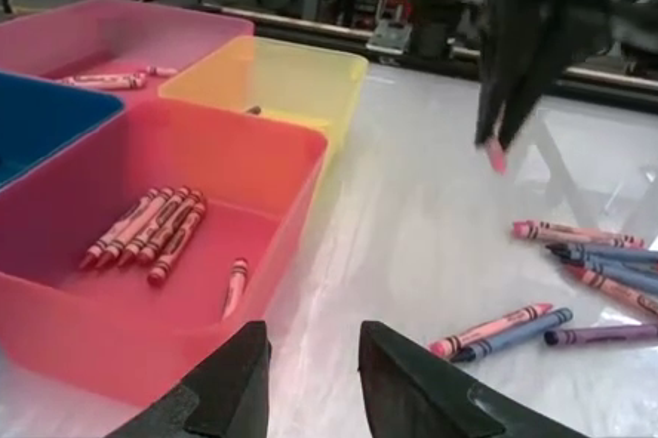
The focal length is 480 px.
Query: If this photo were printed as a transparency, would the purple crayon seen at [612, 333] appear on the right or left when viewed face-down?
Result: left
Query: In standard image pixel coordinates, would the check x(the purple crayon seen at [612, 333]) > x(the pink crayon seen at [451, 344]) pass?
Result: yes
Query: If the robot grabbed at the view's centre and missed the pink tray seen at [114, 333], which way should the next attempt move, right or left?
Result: left
